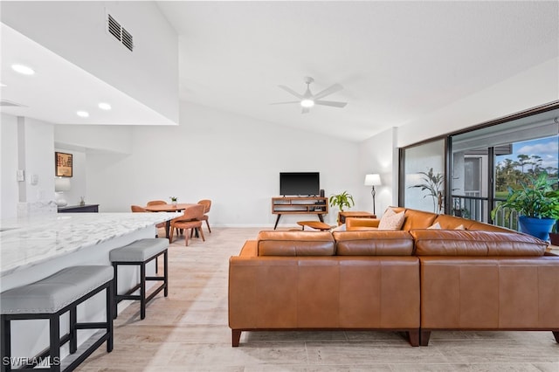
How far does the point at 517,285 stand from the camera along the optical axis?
1.86 m

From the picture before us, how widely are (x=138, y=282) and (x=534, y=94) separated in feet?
14.8

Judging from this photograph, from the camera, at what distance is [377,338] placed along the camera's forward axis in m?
2.05

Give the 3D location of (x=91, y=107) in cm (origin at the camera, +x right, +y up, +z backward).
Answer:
(-192, 80, -264)

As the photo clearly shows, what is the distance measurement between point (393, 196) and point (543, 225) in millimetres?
2874

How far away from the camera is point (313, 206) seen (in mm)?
6953

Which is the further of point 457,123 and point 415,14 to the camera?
point 457,123

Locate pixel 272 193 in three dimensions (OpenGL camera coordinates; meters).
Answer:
(-0.21, -0.21, -7.28)

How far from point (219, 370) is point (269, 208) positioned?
18.4 feet

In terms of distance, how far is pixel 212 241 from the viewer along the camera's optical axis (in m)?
5.46

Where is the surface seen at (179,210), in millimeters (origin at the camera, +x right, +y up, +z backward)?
(-2149, -535, -5566)

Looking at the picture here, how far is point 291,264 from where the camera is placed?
1.88 m

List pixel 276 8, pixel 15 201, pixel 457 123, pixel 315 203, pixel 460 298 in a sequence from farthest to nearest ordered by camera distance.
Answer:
pixel 315 203 > pixel 457 123 > pixel 15 201 > pixel 276 8 > pixel 460 298

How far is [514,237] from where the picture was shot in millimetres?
1976

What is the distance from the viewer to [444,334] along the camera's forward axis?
2.09m

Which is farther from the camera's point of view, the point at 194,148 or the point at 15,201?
the point at 194,148

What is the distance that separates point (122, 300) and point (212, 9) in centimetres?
306

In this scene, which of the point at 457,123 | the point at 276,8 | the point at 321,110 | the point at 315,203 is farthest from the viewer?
the point at 315,203

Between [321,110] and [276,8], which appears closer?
[276,8]

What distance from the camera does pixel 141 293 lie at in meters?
2.34

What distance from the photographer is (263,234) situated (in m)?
2.06

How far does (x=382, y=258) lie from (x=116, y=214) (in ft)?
9.06

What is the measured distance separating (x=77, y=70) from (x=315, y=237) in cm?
207
